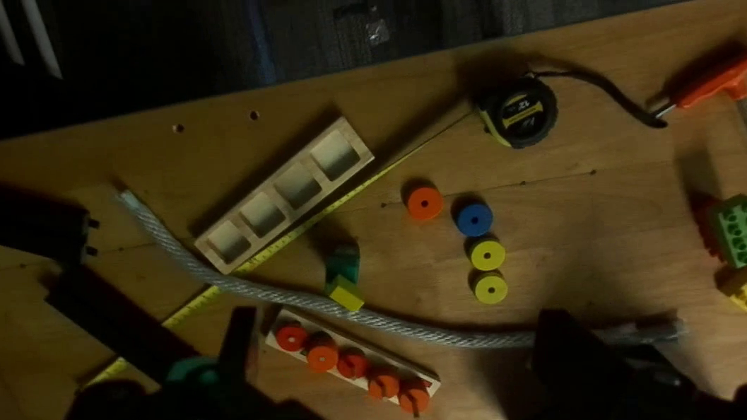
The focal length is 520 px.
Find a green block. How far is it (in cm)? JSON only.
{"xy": [731, 214], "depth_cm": 48.1}
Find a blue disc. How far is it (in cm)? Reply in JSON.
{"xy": [476, 216], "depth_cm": 54.4}
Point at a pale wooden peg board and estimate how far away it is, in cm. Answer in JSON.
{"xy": [285, 196], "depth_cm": 56.0}
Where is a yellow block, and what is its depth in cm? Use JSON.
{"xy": [341, 290], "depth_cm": 52.3}
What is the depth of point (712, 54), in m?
0.48
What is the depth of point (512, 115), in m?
0.48
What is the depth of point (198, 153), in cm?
55.3
